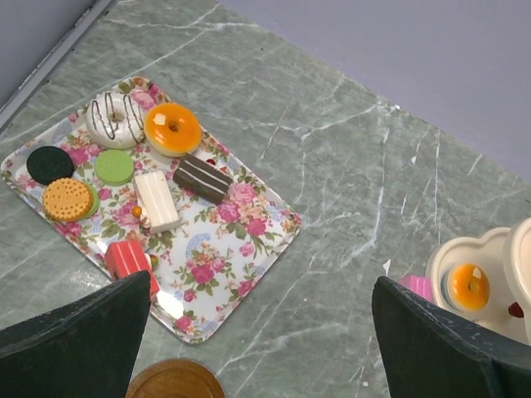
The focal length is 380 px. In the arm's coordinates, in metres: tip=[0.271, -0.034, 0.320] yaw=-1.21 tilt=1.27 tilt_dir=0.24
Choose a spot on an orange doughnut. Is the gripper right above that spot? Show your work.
Orange doughnut: at (173, 131)
Spot straight below the gripper: (175, 346)
Error right in the picture ≈ -0.030 m
Error up in the picture ≈ 0.256 m
Picture right, in the arm's axes = (cos(yaw), sin(yaw)) = (cos(-1.21), sin(-1.21)) = (0.353, -0.936)
Picture up, in the arm's axes = (-sin(yaw), cos(yaw)) = (0.936, 0.353)
Move = error right × picture right + error up × picture up = -0.030 × (0.353, -0.936) + 0.256 × (0.936, 0.353) = (0.229, 0.118) m
Target = tip + move = (0.271, -0.034) + (0.229, 0.118) = (0.500, 0.084) m
Distance to move = √(0.229² + 0.118²) = 0.258 m
Lined up (within 0.02 m)? 0.258 ≥ 0.02, so no
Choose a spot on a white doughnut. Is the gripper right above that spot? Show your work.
White doughnut: at (114, 117)
Spot straight below the gripper: (175, 346)
Error right in the picture ≈ -0.101 m
Error up in the picture ≈ 0.264 m
Picture right, in the arm's axes = (cos(yaw), sin(yaw)) = (cos(-1.21), sin(-1.21)) = (0.353, -0.936)
Picture up, in the arm's axes = (-sin(yaw), cos(yaw)) = (0.936, 0.353)
Move = error right × picture right + error up × picture up = -0.101 × (0.353, -0.936) + 0.264 × (0.936, 0.353) = (0.211, 0.188) m
Target = tip + move = (0.271, -0.034) + (0.211, 0.188) = (0.482, 0.154) m
Distance to move = √(0.211² + 0.188²) = 0.283 m
Lined up (within 0.02 m)? 0.283 ≥ 0.02, so no
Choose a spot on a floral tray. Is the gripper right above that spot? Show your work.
Floral tray: at (214, 258)
Spot straight below the gripper: (175, 346)
Error right in the picture ≈ 0.036 m
Error up in the picture ≈ 0.103 m
Picture right, in the arm's axes = (cos(yaw), sin(yaw)) = (cos(-1.21), sin(-1.21)) = (0.353, -0.936)
Picture up, in the arm's axes = (-sin(yaw), cos(yaw)) = (0.936, 0.353)
Move = error right × picture right + error up × picture up = 0.036 × (0.353, -0.936) + 0.103 × (0.936, 0.353) = (0.109, 0.003) m
Target = tip + move = (0.271, -0.034) + (0.109, 0.003) = (0.380, -0.031) m
Distance to move = √(0.109² + 0.003²) = 0.109 m
Lined up (within 0.02 m)? 0.109 ≥ 0.02, so no
